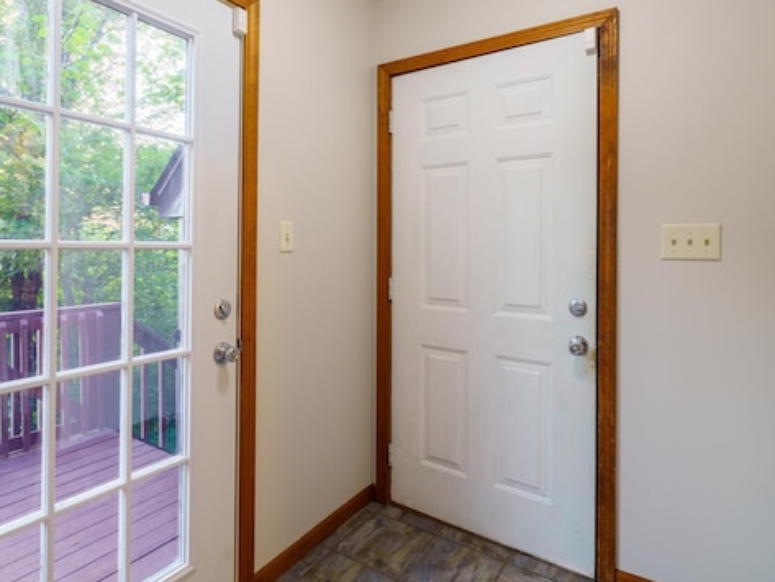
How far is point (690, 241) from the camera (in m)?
1.492
